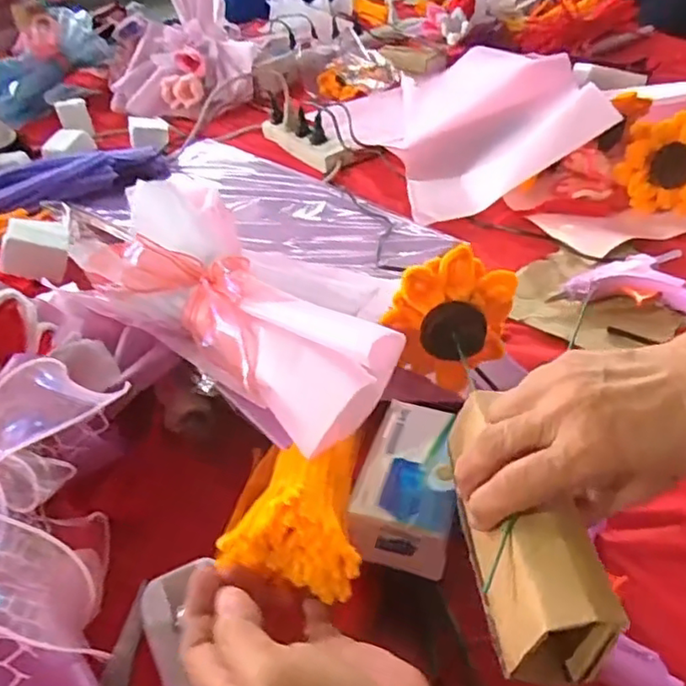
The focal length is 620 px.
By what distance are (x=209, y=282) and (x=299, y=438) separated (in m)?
0.164

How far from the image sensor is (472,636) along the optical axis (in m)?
0.361

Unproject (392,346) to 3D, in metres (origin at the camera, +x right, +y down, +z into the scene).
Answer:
(0.031, 0.003, 0.388)

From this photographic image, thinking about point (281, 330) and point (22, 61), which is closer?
point (281, 330)

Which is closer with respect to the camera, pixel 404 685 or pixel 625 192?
pixel 404 685

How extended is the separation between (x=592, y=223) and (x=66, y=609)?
651mm

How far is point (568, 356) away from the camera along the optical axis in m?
0.318

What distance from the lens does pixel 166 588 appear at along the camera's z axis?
36.6 cm

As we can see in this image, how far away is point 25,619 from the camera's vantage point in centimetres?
30.0

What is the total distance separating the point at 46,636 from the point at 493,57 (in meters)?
1.100

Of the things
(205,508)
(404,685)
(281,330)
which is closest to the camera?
(404,685)

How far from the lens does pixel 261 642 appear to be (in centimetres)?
24.0

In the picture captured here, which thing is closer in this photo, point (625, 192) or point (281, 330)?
point (281, 330)

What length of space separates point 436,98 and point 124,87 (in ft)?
1.800

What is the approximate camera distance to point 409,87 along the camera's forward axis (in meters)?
1.108

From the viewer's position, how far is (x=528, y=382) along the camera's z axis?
0.319 m

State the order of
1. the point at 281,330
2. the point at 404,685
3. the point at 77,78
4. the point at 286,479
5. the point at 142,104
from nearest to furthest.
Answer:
the point at 404,685
the point at 286,479
the point at 281,330
the point at 142,104
the point at 77,78

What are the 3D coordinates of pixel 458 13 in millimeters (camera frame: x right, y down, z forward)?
(213, -610, 1154)

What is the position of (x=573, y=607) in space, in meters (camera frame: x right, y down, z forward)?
(0.098, 0.112, 0.256)

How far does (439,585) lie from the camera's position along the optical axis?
0.377 m

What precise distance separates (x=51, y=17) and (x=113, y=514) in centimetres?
111.3

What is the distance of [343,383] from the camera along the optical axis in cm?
38.4

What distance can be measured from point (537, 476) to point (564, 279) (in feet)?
1.309
